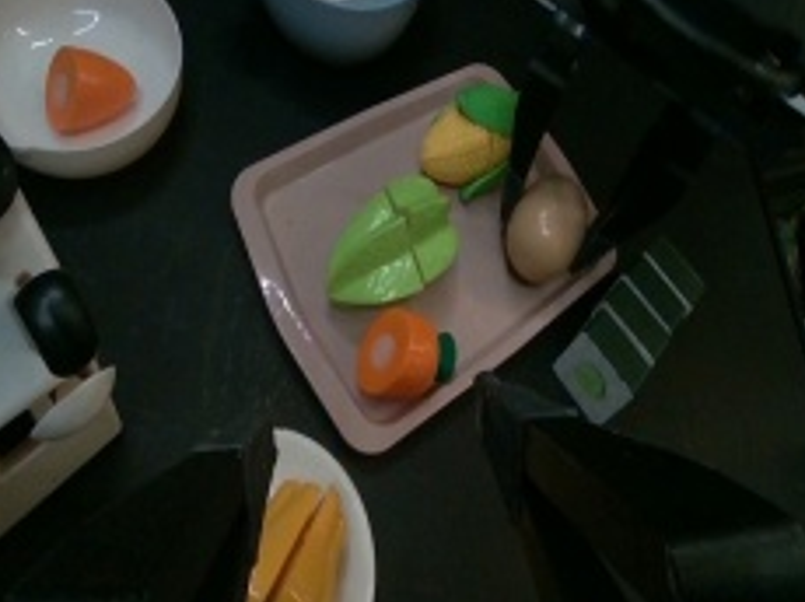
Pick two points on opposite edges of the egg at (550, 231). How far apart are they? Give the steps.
Physical size ≈ 4.2 cm
Endpoints: (511, 211), (579, 246)
Size in the image = √((579 - 511)² + (246 - 211)²) = 76 px
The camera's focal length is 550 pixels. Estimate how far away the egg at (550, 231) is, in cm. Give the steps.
Distance from the camera = focal length × physical size / size in the image = 550 × 4.2 / 76 = 30.4 cm
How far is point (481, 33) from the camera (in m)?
0.433
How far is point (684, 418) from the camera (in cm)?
33.7
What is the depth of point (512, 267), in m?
0.339
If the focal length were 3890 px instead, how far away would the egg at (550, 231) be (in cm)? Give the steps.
Distance from the camera = focal length × physical size / size in the image = 3890 × 4.2 / 76 = 215.0 cm
